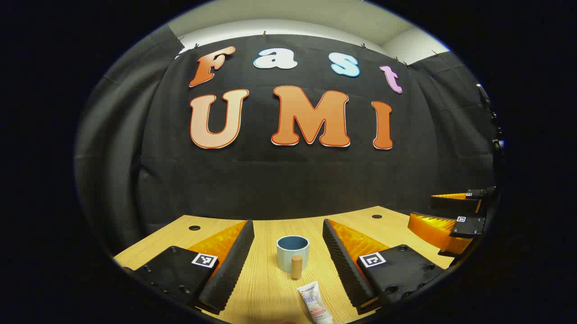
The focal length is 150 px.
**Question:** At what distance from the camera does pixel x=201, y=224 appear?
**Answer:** Around 46.9 cm.

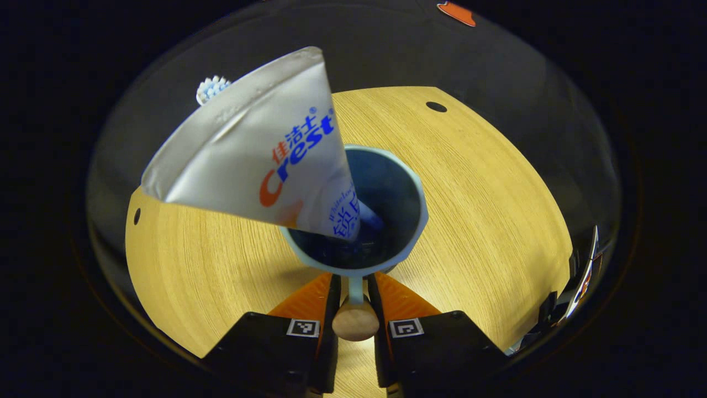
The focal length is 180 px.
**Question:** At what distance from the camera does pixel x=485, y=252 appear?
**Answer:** Around 20.8 cm.

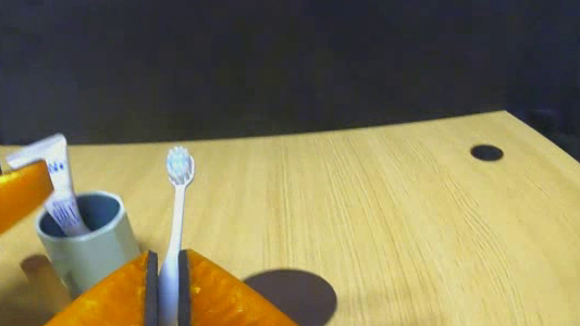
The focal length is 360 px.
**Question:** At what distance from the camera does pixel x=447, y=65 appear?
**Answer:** Around 49.0 cm.

